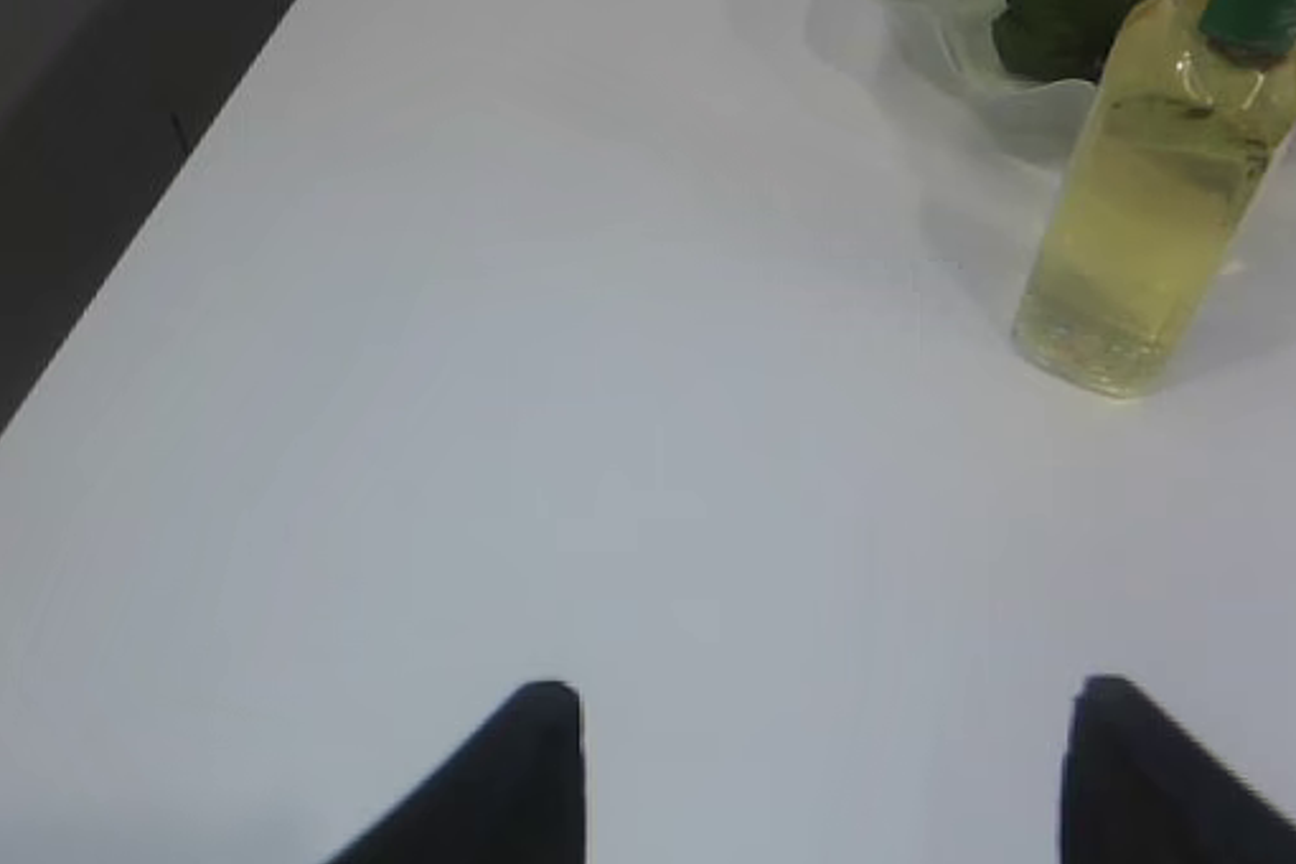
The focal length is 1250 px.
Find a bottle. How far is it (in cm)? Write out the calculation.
Pixel: (1210, 82)
Endpoints: (1109, 67), (1273, 148)
Apparent size = √((1273 − 1109)² + (148 − 67)²) = 183 px
Actual size ≈ 5.5 cm
Depth = focal length × actual size ÷ apparent size = 1250 × 5.5 ÷ 183 = 37.6 cm
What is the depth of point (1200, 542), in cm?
43.2
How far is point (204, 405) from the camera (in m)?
0.43
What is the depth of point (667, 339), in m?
0.47
